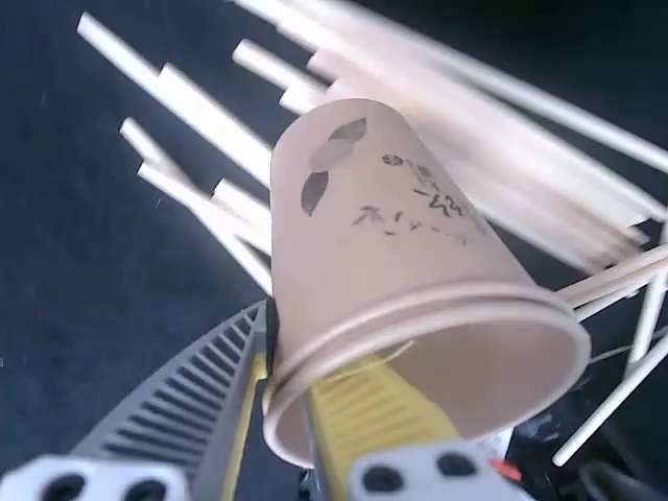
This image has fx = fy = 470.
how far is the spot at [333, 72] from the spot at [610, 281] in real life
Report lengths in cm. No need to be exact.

17

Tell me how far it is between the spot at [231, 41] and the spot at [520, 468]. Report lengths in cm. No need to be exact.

27

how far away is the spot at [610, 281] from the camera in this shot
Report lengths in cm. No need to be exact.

23

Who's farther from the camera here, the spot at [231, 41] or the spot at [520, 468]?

spot at [520, 468]

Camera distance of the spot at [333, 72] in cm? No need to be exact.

20

